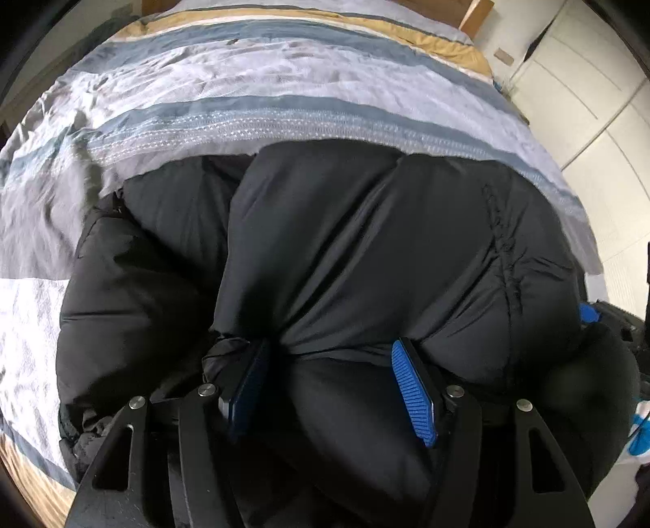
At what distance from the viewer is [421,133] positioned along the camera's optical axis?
313 millimetres

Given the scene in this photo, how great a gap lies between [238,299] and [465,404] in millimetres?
97

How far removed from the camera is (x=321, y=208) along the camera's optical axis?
98 mm

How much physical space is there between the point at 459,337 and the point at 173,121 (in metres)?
0.354

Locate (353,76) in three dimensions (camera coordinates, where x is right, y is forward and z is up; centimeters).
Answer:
(4.2, 34.3, 36.0)

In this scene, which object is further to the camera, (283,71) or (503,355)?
(283,71)

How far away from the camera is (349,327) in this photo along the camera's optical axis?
106mm

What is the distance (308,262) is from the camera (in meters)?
0.102

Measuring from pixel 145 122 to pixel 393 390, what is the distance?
1.254 ft

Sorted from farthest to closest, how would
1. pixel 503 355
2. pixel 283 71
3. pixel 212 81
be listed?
pixel 283 71 → pixel 212 81 → pixel 503 355

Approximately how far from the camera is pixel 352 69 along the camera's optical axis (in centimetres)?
35.8

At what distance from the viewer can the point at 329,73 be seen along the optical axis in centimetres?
32.9

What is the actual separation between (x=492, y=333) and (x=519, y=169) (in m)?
0.474

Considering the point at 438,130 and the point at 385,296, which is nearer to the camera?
the point at 385,296

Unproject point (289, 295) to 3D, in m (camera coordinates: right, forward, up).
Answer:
(-0.017, 0.106, -0.008)

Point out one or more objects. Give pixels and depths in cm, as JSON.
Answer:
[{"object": "bed cover", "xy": [264, 97], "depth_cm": 26.5}, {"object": "black puffer jacket", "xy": [345, 243], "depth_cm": 10.0}]

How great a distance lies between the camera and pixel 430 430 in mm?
59

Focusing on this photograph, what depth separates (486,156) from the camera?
33.6cm
